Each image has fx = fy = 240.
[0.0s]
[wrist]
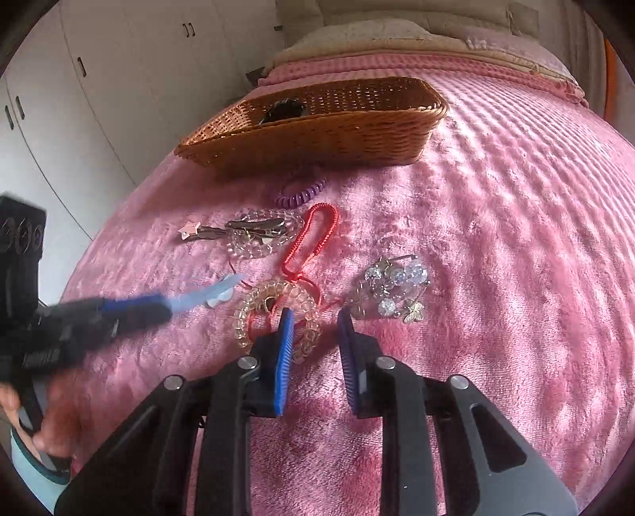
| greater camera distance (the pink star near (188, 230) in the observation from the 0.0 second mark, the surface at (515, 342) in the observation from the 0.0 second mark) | The pink star near (188, 230) in the observation from the 0.0 second mark |
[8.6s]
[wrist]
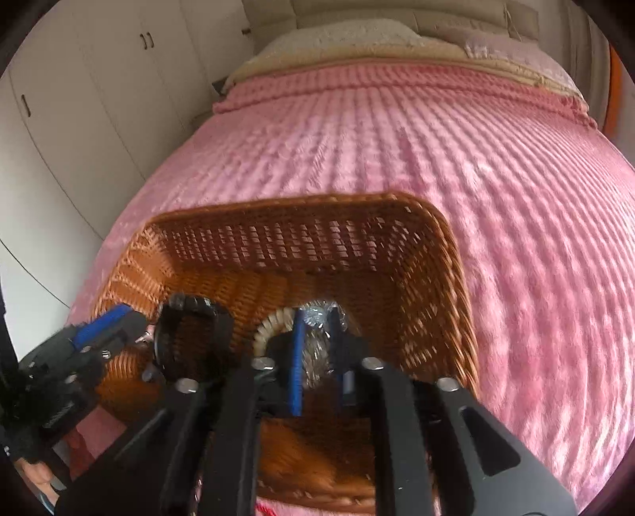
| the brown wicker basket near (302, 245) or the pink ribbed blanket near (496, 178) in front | The brown wicker basket |
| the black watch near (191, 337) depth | 5.9 inches |
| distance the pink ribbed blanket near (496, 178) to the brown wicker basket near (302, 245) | 10.4 inches |
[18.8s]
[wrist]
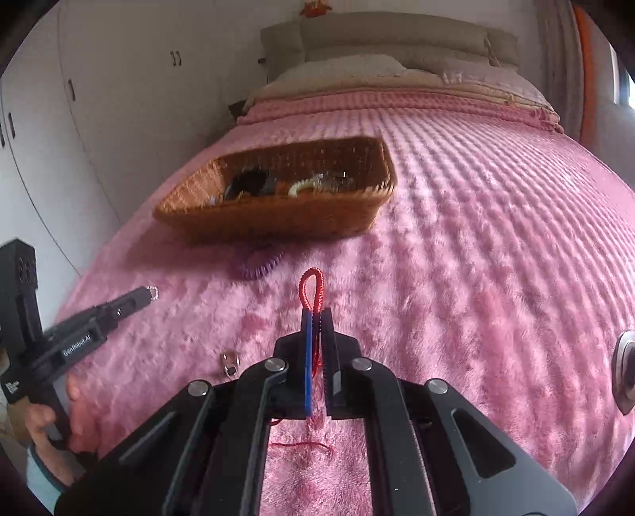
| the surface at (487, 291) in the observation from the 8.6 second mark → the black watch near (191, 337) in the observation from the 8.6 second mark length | 9.0 inches |
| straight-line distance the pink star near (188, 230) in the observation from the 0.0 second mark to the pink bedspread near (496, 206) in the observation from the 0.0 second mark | 10.5 inches |
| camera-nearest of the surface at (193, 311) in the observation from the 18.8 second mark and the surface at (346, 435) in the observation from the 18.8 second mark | The surface at (346, 435) in the observation from the 18.8 second mark |
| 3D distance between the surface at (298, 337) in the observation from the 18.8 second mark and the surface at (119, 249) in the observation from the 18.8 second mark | 16.4 inches |
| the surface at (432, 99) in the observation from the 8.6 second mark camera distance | 17.5 inches |
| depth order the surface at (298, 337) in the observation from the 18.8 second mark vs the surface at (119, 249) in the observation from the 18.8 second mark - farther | The surface at (119, 249) in the observation from the 18.8 second mark |
